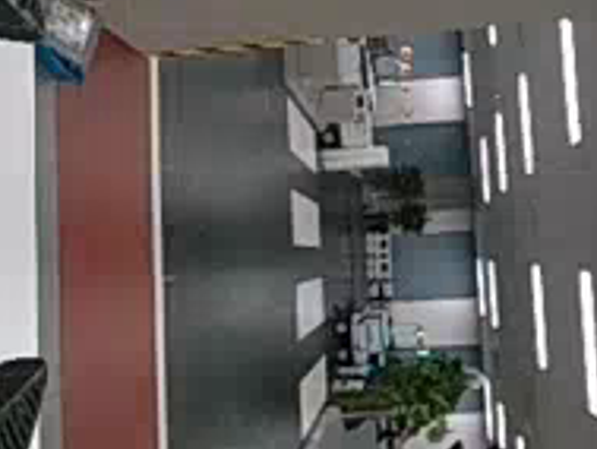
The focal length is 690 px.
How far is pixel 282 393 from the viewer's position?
5879 mm

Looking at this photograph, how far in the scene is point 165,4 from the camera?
2.414m

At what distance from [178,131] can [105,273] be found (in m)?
1.120

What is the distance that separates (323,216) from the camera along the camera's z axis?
902.6cm

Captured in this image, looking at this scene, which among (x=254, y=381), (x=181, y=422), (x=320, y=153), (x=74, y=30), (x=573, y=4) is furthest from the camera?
(x=320, y=153)

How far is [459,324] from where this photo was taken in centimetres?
1321.7

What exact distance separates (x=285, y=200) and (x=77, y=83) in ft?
13.875

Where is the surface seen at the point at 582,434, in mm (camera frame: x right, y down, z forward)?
(2743, 2023, 6631)

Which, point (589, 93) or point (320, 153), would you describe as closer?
point (589, 93)

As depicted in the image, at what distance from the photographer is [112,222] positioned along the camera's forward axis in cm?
272.1

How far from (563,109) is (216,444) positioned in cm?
480.9

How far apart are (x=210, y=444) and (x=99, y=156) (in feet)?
6.363

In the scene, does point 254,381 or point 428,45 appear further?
point 428,45

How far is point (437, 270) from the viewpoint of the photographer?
1325.0 centimetres

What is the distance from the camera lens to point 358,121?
918.1 centimetres

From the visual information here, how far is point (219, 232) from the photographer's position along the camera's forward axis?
4230 millimetres

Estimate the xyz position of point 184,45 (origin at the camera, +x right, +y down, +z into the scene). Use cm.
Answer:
(-48.2, -75.9, 288.7)

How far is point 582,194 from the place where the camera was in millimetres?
6210

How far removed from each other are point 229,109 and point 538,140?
482.3 centimetres

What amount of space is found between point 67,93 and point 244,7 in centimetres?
69.6

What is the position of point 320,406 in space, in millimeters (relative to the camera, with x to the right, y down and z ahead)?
(256, 2084, 7987)

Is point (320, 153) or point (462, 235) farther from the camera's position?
point (462, 235)

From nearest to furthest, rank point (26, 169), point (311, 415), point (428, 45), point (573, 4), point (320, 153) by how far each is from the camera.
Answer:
point (26, 169), point (573, 4), point (311, 415), point (320, 153), point (428, 45)
